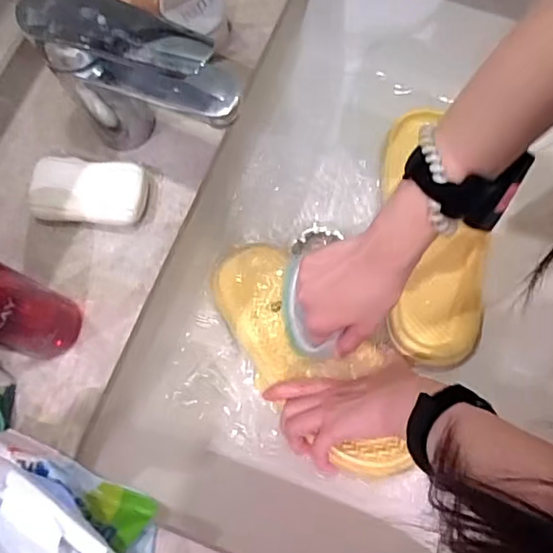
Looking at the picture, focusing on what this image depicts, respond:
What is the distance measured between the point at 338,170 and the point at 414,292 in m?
0.168

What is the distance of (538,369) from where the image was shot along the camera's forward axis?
45.7cm

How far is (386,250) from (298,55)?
10.88 inches

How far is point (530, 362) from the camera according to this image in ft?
1.521

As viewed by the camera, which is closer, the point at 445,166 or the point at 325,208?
the point at 445,166

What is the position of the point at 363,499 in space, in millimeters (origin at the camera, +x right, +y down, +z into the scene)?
(76, 193, 485)

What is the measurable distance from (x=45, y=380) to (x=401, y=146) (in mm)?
370

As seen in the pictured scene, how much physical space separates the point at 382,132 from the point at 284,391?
0.304 metres

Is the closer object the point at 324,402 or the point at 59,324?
the point at 59,324

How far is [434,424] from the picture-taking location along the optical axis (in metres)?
0.362

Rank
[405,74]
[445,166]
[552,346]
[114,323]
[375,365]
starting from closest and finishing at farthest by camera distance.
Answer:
[445,166]
[114,323]
[552,346]
[375,365]
[405,74]

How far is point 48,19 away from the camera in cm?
31.2

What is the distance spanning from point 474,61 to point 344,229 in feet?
0.713

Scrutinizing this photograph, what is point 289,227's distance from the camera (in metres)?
0.596

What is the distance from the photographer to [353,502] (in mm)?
483

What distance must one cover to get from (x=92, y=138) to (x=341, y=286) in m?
0.229

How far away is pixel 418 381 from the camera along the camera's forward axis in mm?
425

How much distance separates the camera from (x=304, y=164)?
60.4 centimetres

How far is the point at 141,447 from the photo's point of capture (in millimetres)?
476

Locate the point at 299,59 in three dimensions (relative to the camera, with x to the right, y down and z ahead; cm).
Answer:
(2.5, -22.9, 57.6)

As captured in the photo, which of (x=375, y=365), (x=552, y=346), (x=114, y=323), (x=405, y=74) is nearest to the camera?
(x=114, y=323)

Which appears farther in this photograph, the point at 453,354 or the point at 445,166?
the point at 453,354

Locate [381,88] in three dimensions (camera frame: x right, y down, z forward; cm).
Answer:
(11.4, -20.5, 59.1)
